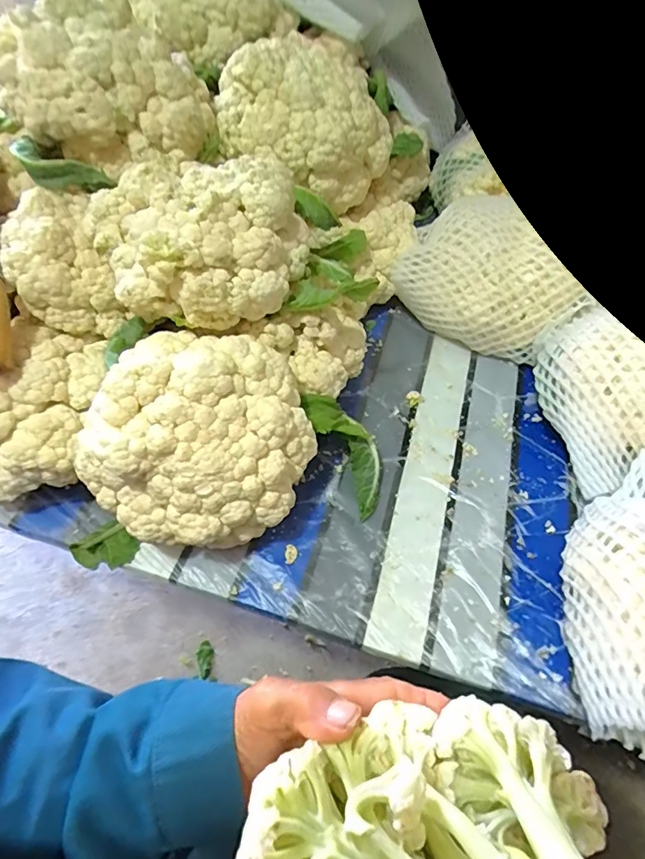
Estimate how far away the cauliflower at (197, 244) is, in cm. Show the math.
Edge pixels: (93, 244), (310, 244)
Physical size ≈ 18.9 cm
Size in pixels = 310 − 93 = 217 px
Focal length ≈ 490 px
Distance = focal length × physical size ÷ size in pixels = 490 × 18.9 ÷ 217 = 42.7 cm
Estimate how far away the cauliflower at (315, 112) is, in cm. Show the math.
Edge pixels: (222, 68), (389, 160)
Physical size ≈ 21.0 cm
Size in pixels = √((389 − 222)² + (160 − 68)²) = 191 px
Distance = focal length × physical size ÷ size in pixels = 490 × 21.0 ÷ 191 = 53.9 cm
